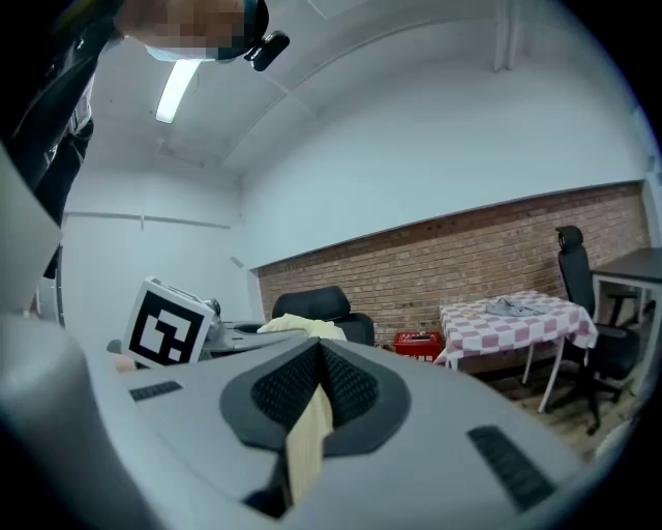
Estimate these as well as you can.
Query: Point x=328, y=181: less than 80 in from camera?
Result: Yep
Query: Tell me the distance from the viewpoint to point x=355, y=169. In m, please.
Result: 1.250 m.
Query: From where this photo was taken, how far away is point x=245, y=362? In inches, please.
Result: Maybe 2.7 in.
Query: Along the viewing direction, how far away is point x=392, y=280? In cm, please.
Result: 125.9 cm.
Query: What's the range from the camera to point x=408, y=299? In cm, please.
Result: Close to 118.8 cm.
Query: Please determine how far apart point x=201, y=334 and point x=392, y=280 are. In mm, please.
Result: My estimate is 1349 mm.
